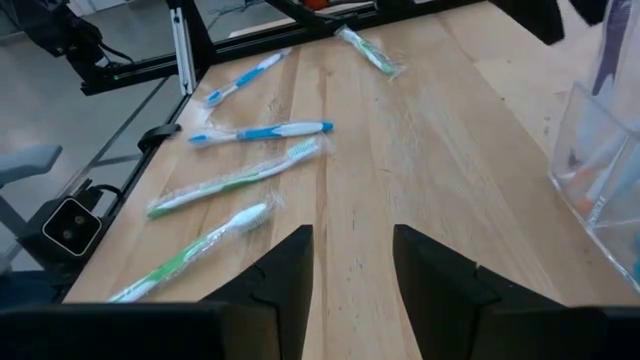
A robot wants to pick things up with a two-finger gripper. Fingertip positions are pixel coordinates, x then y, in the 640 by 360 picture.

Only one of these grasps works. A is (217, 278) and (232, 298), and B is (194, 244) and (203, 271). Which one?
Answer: B

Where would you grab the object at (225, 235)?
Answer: [[175, 248], [230, 259]]

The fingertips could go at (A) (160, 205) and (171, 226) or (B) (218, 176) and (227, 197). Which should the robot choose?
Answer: B

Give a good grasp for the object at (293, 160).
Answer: [[211, 174], [218, 205]]

